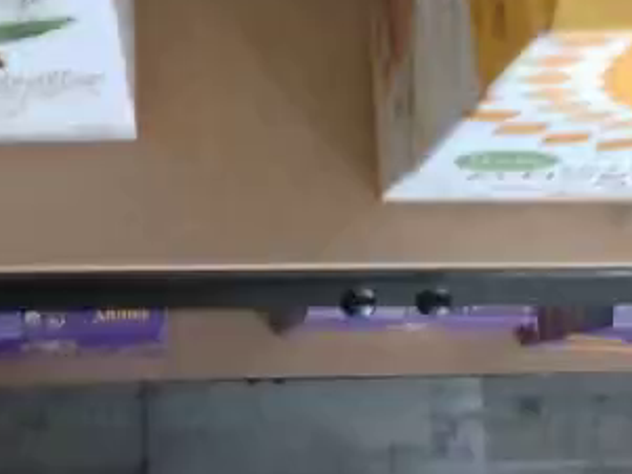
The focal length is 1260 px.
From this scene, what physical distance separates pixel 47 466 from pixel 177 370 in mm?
142

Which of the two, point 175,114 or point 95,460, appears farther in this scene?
point 95,460

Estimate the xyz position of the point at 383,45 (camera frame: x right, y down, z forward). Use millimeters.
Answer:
(15, -43, 279)

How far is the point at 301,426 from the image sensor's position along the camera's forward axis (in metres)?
1.015

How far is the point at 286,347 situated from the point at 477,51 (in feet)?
2.530

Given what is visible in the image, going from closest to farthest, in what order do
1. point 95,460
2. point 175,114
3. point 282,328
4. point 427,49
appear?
point 427,49 < point 175,114 < point 282,328 < point 95,460

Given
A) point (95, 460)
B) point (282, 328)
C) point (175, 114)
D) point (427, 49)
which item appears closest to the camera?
point (427, 49)

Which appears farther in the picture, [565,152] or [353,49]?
[353,49]

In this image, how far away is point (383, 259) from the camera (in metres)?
0.290

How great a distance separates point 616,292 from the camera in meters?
0.326

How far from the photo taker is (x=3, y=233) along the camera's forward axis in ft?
0.928

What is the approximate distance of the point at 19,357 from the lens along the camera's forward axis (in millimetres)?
848

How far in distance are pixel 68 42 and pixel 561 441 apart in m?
0.877

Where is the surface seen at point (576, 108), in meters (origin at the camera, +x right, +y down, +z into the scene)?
(0.041, -0.020, 0.200)

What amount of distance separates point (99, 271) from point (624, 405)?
0.821m

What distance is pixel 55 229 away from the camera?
0.932 ft

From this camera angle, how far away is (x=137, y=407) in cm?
100.7

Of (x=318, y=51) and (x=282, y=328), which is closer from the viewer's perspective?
(x=318, y=51)

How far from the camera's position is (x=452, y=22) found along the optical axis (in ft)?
0.687

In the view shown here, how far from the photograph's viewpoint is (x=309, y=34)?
29.8 centimetres

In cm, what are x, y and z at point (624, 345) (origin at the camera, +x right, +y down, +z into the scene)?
(20.7, 7.2, 87.2)

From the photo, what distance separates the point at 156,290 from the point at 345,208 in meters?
0.055

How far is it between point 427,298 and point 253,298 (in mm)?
47
